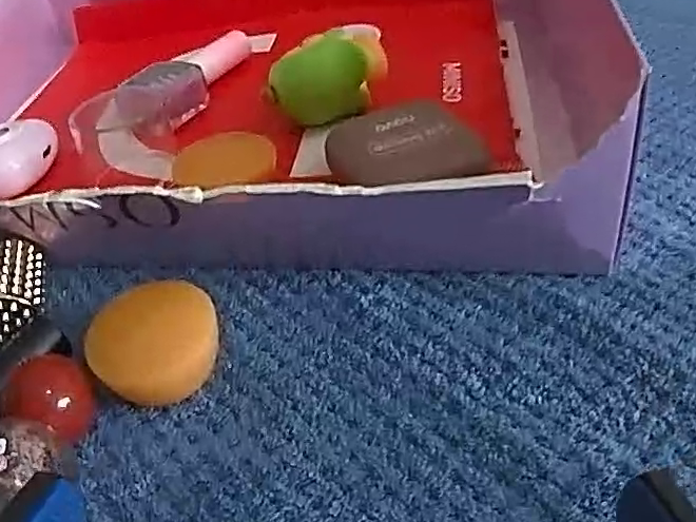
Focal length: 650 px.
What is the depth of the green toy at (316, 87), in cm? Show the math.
Actual span ~ 4.1 cm
Opposite edges: (283, 109), (371, 53)
Span in pixels = sqrt((371 - 283)**2 + (109 - 53)**2) = 104 px
Distance from the camera = focal length * actual span / span in pixels = 650 * 4.1 / 104 = 25.6 cm
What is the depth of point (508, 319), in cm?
17.5
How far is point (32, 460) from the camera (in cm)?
13.1
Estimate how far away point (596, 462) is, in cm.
13.9
